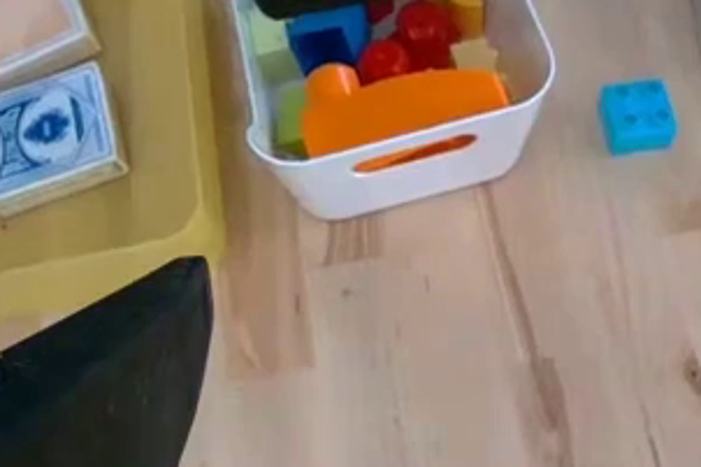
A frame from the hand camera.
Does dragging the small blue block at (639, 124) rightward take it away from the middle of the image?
yes
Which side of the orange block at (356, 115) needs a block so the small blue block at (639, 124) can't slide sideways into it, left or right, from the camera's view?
right
